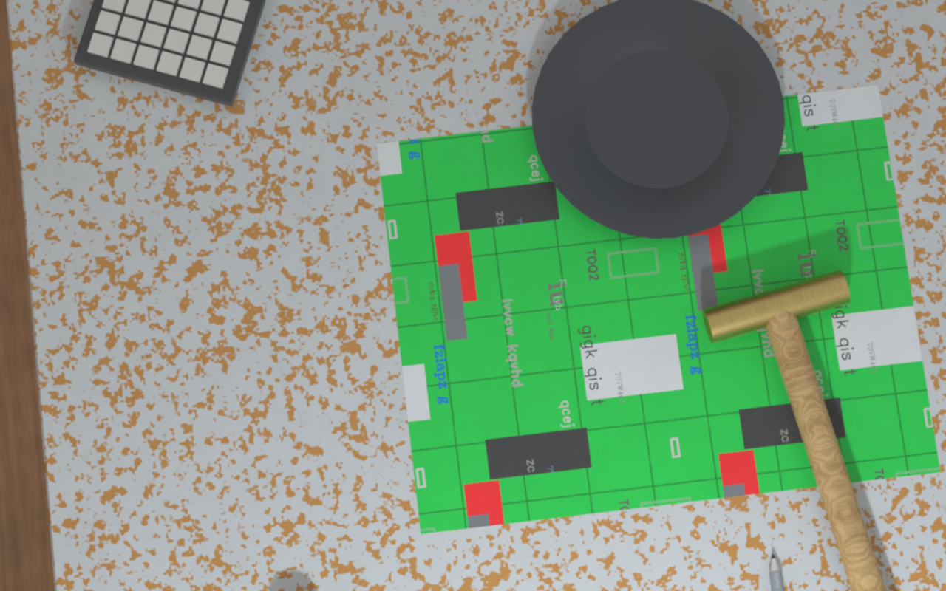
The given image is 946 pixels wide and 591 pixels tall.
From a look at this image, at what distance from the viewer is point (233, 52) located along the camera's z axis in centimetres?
162.7

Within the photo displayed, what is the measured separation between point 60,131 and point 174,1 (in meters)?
0.137

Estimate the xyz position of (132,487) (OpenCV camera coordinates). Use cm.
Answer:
(-26.0, 14.7, 158.0)

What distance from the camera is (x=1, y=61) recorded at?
8.286 ft

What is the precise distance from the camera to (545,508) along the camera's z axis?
1.573 metres

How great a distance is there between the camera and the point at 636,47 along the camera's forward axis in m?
1.635

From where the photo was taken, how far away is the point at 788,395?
157.4 cm

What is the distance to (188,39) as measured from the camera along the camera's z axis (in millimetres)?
1632

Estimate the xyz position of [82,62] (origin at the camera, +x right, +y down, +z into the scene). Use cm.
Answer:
(-30.8, -18.4, 163.1)

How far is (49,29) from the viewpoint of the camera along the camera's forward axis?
1.650 meters

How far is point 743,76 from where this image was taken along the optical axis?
5.330 ft

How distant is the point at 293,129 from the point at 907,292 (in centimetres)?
49.6

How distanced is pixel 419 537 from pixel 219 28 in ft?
1.409

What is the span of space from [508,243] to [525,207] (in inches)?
1.26
